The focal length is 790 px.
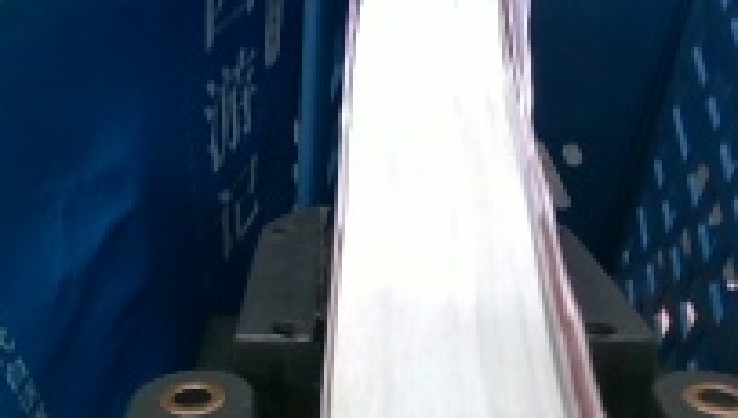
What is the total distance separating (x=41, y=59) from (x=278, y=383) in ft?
0.21

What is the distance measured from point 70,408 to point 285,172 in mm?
111

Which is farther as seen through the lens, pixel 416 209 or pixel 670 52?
pixel 670 52

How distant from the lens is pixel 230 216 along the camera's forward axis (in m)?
0.20

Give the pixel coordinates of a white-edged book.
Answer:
(448,114)

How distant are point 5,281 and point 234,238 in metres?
0.10

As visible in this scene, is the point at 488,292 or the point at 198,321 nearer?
the point at 488,292

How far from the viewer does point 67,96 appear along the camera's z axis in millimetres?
123

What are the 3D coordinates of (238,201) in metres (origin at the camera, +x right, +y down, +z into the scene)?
(-0.035, -0.002, 0.208)

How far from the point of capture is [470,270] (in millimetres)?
75

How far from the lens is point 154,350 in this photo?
17.4cm

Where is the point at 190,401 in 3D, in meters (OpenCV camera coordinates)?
(-0.017, 0.018, 0.073)

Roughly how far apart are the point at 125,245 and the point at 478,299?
0.327ft

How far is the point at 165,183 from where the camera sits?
0.17m

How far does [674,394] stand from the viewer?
7.4cm

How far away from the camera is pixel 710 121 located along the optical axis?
18.2cm

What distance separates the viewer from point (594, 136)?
247mm

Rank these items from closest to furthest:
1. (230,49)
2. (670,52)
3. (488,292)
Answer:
1. (488,292)
2. (230,49)
3. (670,52)
